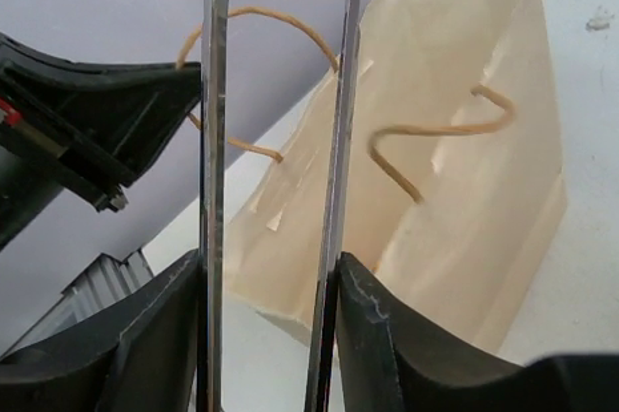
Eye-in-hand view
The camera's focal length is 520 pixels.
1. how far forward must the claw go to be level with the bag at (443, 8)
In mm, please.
Close to 243 mm.
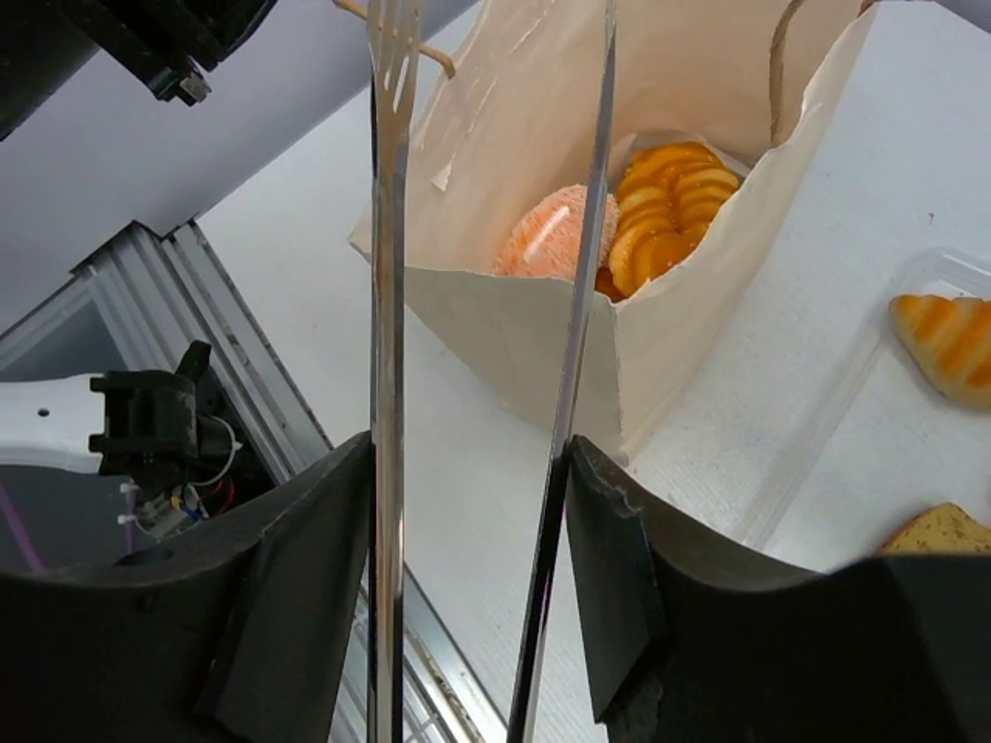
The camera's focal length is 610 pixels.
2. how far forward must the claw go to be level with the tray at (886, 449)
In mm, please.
Close to 171 mm.
